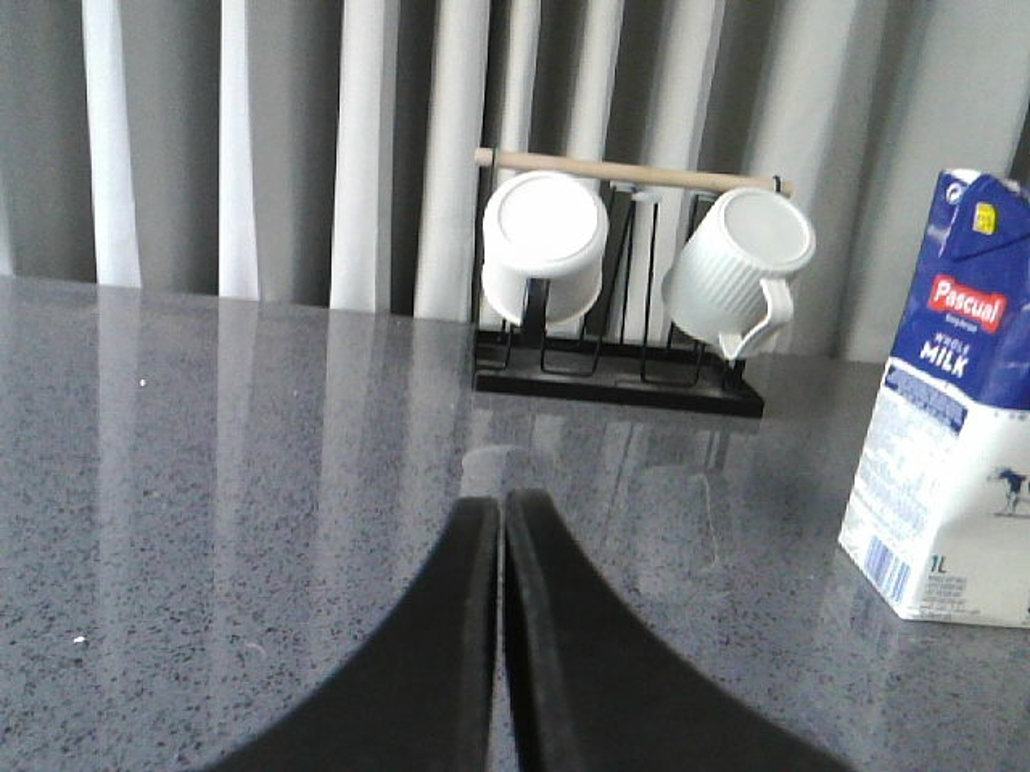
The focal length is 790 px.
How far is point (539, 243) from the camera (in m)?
0.530
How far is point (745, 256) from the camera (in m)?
0.529
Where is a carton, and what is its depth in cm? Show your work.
Location: (935, 529)
Edge pixels: (934, 195), (934, 620)
Size in the image = 620 - 195 = 425 px
Physical size ≈ 19.5 cm
Distance from the camera = focal length · physical size / size in the image = 790 · 19.5 / 425 = 36.2 cm
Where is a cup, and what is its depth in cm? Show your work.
Location: (728, 298)
Edge pixels: (700, 338), (791, 203)
Size in the image = √((791 - 700)² + (338 - 203)²) = 163 px
Physical size ≈ 11.5 cm
Distance from the camera = focal length · physical size / size in the image = 790 · 11.5 / 163 = 55.7 cm
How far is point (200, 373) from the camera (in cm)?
56.4
